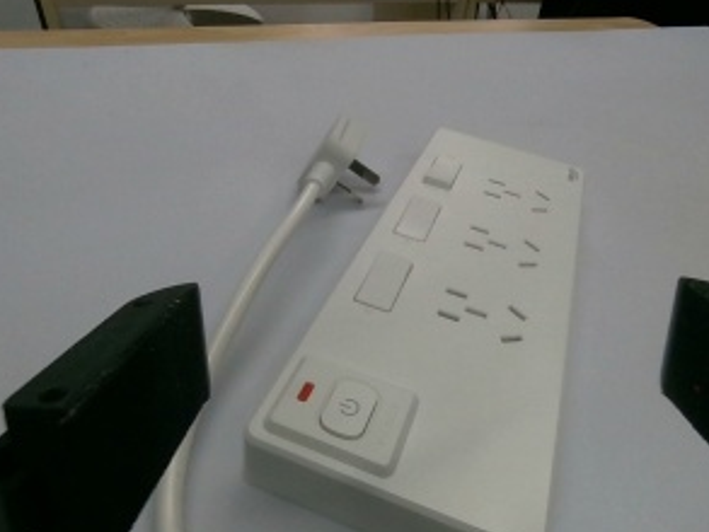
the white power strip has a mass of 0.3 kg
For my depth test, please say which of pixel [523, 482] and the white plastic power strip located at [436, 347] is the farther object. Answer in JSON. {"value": "white plastic power strip located at [436, 347]"}
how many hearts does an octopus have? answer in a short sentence an octopus has three hearts.
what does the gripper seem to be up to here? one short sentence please it seems to be getting ready to grab or work with the white power strip on the table.
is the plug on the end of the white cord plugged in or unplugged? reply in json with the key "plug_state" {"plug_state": "unplugged"}
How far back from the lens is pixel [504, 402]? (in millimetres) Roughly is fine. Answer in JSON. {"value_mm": 162}
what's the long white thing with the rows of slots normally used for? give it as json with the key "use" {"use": "powering several electrical devices from one wall outlet"}
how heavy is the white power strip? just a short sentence the white power strip has a mass of 0.3 kg.
